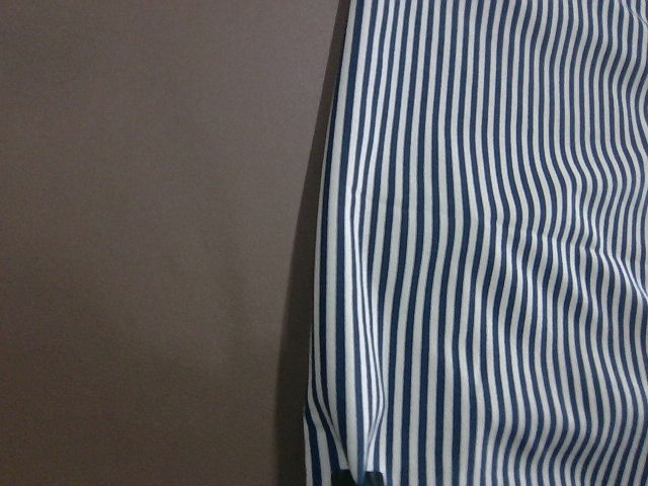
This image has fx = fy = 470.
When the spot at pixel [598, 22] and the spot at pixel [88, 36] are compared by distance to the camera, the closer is the spot at pixel [88, 36].
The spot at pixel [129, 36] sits 17 centimetres from the camera.
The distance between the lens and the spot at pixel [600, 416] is 21 centimetres.
